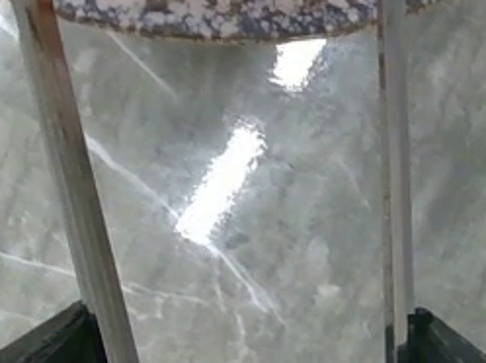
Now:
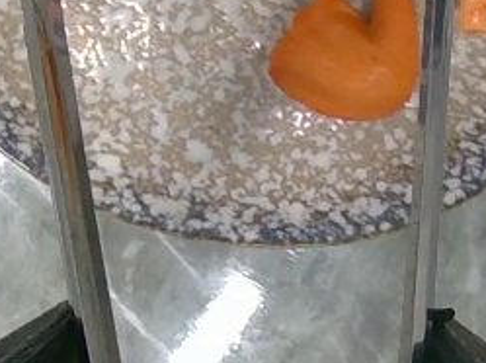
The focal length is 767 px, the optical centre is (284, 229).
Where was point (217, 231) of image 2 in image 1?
[185, 25]
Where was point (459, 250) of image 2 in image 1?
out of view
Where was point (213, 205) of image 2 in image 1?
out of view
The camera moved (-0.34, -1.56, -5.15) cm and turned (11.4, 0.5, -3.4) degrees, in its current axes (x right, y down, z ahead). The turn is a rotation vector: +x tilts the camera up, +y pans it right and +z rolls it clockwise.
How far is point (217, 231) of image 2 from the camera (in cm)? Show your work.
Same point in image 1: (185, 25)
Lens distortion: small
With the camera's turn undone = (185, 25) rotated by (-11.4, -0.5, 3.4) degrees = (189, 176)
Disparity in y = 176 - 231 = -55 px
Pixels from centre = 176 - 229 = -53 px
Depth = (focal length * move down - pixels from centre * move ahead) / disparity = (767 * (-1.56) - (-53) * (-5.15)) / (-55) = (-1196.52 - 272.95) / (-55) = -1469.47 / (-55) = 26.7 cm
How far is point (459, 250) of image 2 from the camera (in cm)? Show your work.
Same point in image 1: out of view, so can't triangulate
Estimated depth: about 30.7 cm
